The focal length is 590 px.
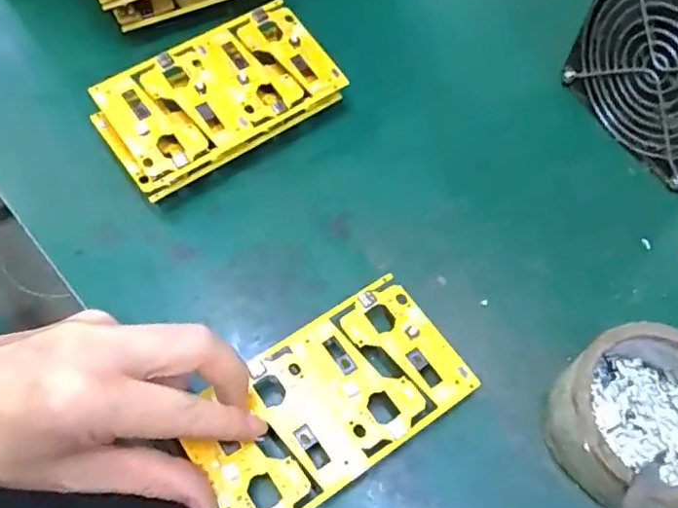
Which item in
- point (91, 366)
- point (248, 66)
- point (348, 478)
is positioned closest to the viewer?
point (91, 366)

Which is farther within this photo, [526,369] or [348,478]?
[526,369]

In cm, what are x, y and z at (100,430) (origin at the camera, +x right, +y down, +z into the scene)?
(-9.3, 6.9, 23.1)

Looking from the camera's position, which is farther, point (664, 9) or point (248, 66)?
point (248, 66)

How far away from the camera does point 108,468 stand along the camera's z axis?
0.828 feet

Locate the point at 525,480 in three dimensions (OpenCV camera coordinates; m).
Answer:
(0.096, 0.116, 0.294)

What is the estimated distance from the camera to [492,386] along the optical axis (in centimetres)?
31.8

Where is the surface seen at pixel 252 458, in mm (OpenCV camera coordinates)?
(-41, 99, 284)

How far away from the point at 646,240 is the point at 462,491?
0.195m

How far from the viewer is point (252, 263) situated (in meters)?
0.358

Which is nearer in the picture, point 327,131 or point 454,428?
point 454,428

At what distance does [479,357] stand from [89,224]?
250mm

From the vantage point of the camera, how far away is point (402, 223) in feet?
1.214

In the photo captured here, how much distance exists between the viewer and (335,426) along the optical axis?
292 millimetres

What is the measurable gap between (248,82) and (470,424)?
246mm

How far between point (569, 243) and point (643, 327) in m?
0.087

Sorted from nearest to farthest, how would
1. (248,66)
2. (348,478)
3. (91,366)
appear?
(91,366) < (348,478) < (248,66)

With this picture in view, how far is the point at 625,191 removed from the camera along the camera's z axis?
0.380 meters

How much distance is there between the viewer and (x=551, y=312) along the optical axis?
34.0 centimetres

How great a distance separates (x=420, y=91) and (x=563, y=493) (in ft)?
0.894

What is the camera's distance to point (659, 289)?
348 mm

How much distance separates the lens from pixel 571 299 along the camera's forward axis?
1.132 feet

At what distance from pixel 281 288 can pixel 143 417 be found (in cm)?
12.9
